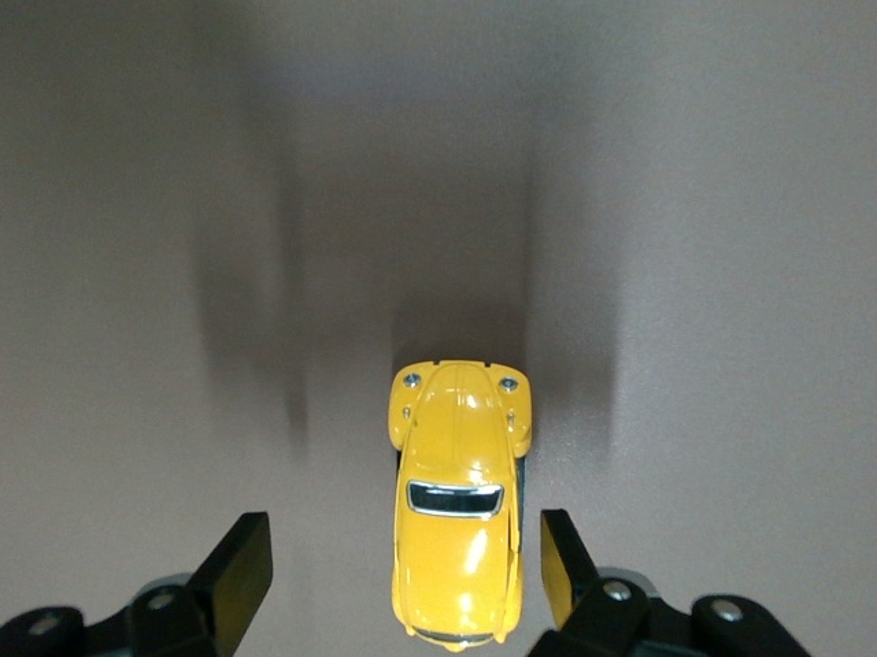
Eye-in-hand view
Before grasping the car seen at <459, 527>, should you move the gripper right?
Yes
